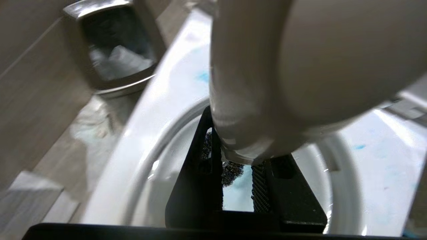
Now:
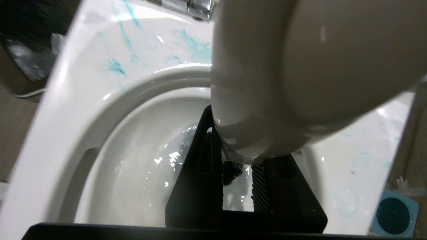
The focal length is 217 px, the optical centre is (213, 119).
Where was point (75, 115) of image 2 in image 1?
[170, 108]
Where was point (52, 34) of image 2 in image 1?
[116, 46]
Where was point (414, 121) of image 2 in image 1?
hidden
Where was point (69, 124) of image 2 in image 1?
[165, 115]
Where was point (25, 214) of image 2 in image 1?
[121, 183]
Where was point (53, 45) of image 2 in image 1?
[115, 55]
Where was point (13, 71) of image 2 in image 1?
[92, 70]
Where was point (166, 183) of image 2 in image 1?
hidden
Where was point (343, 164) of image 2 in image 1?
[378, 180]
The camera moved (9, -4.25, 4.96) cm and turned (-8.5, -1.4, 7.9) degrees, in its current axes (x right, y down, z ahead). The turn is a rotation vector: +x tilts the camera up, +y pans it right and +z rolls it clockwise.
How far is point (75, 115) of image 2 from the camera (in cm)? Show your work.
In image 1: (170, 108)
Lens distortion: small
Corrected for the turn = (170, 108) rotated by (8.5, 1.4, -7.9) degrees = (171, 81)
Parallax in x = 171 - 75 = 96 px
Pixels from centre = 171 - 213 = -42 px
Depth = (focal length × move right - pixels from centre × move ahead) / parallax = (217 × 9 - (-42) × 4.96) / 96 = (1953 - (-208.32)) / 96 = 2161.32 / 96 = 22.5 cm
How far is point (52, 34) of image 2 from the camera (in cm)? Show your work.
In image 1: (116, 46)
Lens distortion: small
Corrected for the turn = (116, 46) rotated by (8.5, 1.4, -7.9) degrees = (105, 24)
Parallax in x = 105 - 52 = 53 px
Pixels from centre = 105 - 213 = -108 px
Depth = (focal length × move right - pixels from centre × move ahead) / parallax = (217 × 9 - (-108) × 4.96) / 53 = (1953 - (-535.68)) / 53 = 2488.68 / 53 = 47.0 cm
